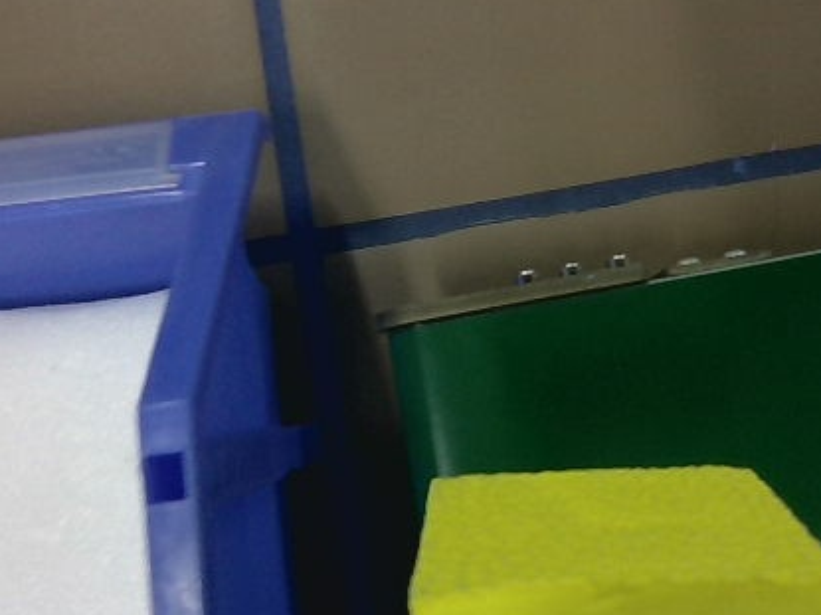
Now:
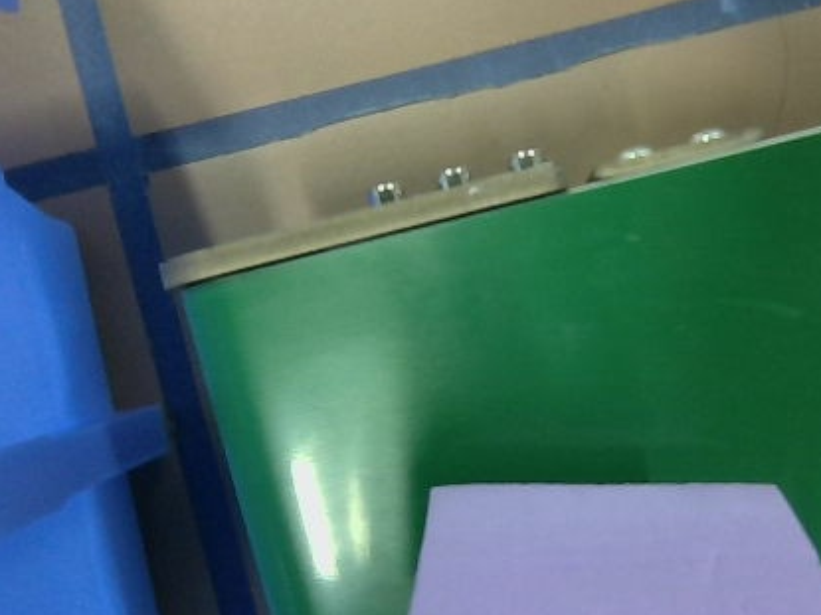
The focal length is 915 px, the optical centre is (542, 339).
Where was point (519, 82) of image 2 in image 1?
[593, 209]
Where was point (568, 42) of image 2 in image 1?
[629, 185]
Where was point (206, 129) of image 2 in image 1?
[369, 226]
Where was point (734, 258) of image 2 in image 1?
[753, 330]
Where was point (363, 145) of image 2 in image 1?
[480, 245]
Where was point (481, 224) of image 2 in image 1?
[594, 299]
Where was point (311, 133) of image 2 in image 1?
[444, 235]
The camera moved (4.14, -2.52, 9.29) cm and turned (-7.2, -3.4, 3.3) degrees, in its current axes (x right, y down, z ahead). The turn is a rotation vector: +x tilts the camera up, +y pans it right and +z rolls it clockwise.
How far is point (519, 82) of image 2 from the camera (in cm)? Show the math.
Match in image 1: (593, 209)
Lens distortion: small
With the camera's turn undone = (593, 209) rotated by (7.2, 3.4, -3.3) degrees = (639, 84)
Parallax in x = 639 − 519 = 120 px
Pixels from centre = 639 − 542 = 97 px
Depth = (focal length × move right − pixels from centre × move ahead) / parallax = (915 × 4.14 − 97 × 9.29) / 120 = (3788.1 − 901.13) / 120 = 2886.97 / 120 = 24.1 cm
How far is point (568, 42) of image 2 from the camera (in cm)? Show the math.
Match in image 1: (629, 185)
Lens distortion: small
With the camera's turn undone = (629, 185) rotated by (7.2, 3.4, -3.3) degrees = (675, 55)
Parallax in x = 675 − 568 = 107 px
Pixels from centre = 675 − 542 = 133 px
Depth = (focal length × move right − pixels from centre × move ahead) / parallax = (915 × 4.14 − 133 × 9.29) / 107 = (3788.1 − 1235.57) / 107 = 2552.53 / 107 = 23.9 cm
